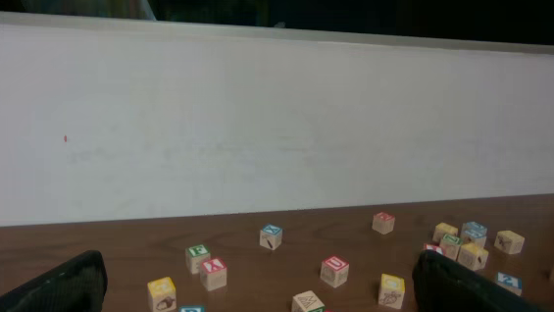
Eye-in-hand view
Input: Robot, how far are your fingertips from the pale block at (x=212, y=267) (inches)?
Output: The gap is 15.4 inches.
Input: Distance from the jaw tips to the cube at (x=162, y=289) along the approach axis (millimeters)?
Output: 221 millimeters ahead.
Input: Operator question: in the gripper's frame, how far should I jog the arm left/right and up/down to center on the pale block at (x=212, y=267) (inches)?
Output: The gripper should go 2.6 inches left and 10.8 inches down.
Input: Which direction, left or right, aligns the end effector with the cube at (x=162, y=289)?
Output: That's left.
